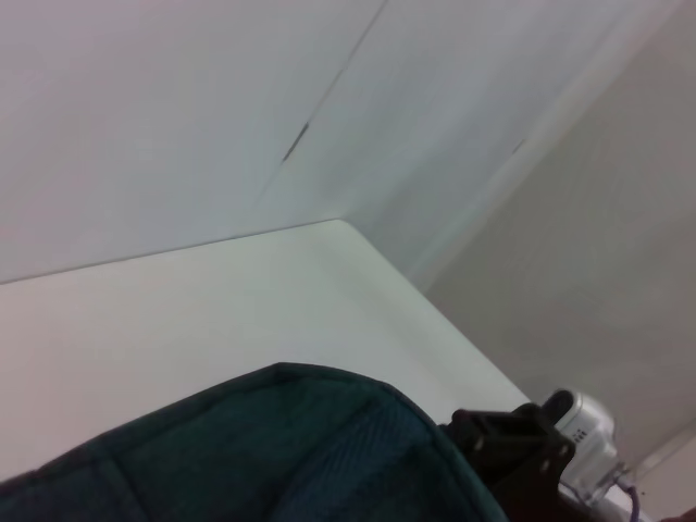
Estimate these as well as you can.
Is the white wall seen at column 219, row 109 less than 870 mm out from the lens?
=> yes
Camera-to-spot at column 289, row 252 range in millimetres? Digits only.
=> 739
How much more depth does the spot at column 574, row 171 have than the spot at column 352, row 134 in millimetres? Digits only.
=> 794
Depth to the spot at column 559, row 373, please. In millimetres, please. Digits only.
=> 1616
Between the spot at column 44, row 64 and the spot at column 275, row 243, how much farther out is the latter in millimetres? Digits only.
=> 381
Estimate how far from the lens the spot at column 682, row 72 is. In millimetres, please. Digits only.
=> 1375
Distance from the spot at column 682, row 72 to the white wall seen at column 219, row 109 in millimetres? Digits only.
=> 1216
